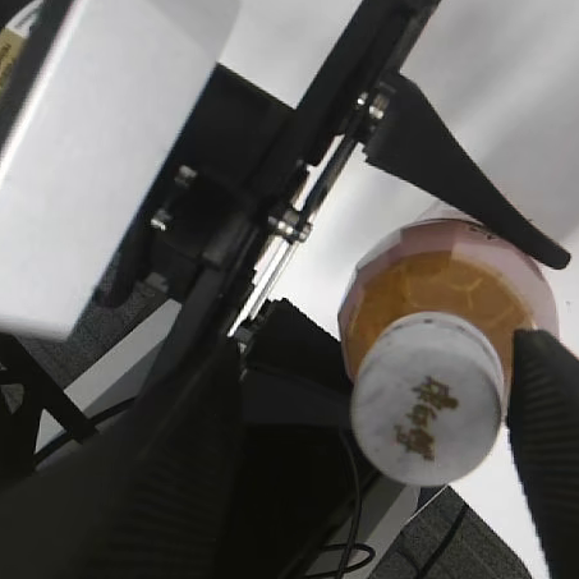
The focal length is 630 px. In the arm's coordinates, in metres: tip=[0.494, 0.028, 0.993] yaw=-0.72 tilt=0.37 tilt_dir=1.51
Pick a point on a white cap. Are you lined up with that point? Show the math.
White cap: pixel (428, 390)
Going straight down, the gripper lands at: (376, 379)
Error right in the image ≈ 0.009 m
Error up in the image ≈ -0.001 m
Image right, in the arm's axes = (cos(yaw), sin(yaw)) = (cos(-0.72), sin(-0.72)) = (0.752, -0.659)
Image up, in the arm's axes = (-sin(yaw), cos(yaw)) = (0.659, 0.752)
Move = error right × image right + error up × image up = 0.009 × (0.752, -0.659) + (-0.001) × (0.659, 0.752) = (0.006, -0.007) m
New position = tip + move = (0.494, 0.028) + (0.006, -0.007) = (0.500, 0.021) m
Length of the move = √(0.006² + (-0.007)²) = 0.009 m
Lined up (within 0.02 m)? 0.009 < 0.02, so yes
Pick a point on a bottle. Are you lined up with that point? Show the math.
Bottle: pixel (437, 301)
Going straight down, the gripper lands at: (376, 379)
Error right in the image ≈ 0.007 m
Error up in the image ≈ 0.007 m
Image right, in the arm's axes = (cos(yaw), sin(yaw)) = (cos(-0.72), sin(-0.72)) = (0.752, -0.659)
Image up, in the arm's axes = (-sin(yaw), cos(yaw)) = (0.659, 0.752)
Move = error right × image right + error up × image up = 0.007 × (0.752, -0.659) + 0.007 × (0.659, 0.752) = (0.010, 0.001) m
New position = tip + move = (0.494, 0.028) + (0.010, 0.001) = (0.504, 0.029) m
Length of the move = √(0.010² + 0.001²) = 0.010 m
Lined up (within 0.02 m)? 0.010 < 0.02, so yes
